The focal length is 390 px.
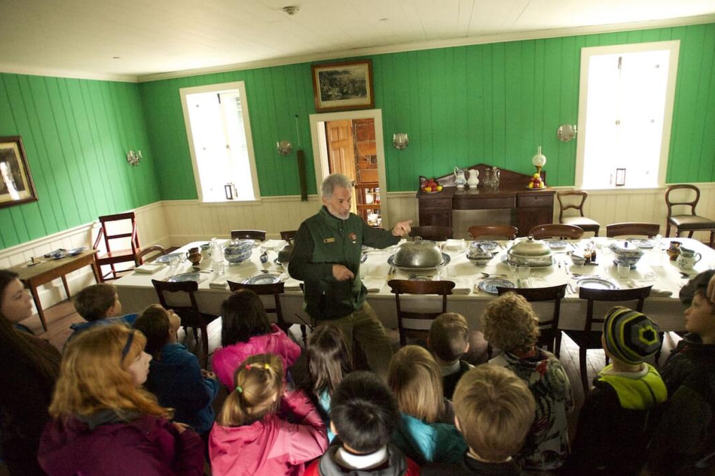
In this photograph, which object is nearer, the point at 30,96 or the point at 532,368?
the point at 532,368

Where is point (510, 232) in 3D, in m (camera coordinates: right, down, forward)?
(1.68, -0.07, 4.23)

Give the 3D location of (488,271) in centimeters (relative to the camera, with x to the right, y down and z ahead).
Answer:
(112, 28, 331)

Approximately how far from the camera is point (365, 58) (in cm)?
621

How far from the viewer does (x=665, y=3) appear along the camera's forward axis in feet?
14.0

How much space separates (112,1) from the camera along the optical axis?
3125 mm

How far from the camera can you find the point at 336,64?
6.26 meters

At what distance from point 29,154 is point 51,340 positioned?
2634 mm

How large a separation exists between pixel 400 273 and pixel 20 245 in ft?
16.8

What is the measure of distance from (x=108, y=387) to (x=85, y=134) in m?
6.36

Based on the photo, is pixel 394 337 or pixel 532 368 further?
pixel 394 337

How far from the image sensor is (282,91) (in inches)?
263

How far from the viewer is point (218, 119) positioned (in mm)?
7323

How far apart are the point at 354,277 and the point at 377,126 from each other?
429cm

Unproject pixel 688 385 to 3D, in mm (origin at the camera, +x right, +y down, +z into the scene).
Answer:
(1370, 606, 1598)

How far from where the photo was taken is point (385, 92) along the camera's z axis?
6.32 metres

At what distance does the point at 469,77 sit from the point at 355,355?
16.0ft

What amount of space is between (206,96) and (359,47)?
3057 millimetres

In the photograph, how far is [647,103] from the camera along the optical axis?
5.73m

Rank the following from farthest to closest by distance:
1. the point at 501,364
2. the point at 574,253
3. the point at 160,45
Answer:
the point at 160,45 → the point at 574,253 → the point at 501,364

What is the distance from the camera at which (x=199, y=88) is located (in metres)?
7.01

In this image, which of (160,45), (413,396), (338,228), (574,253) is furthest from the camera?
(160,45)

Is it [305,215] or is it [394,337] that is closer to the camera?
[394,337]
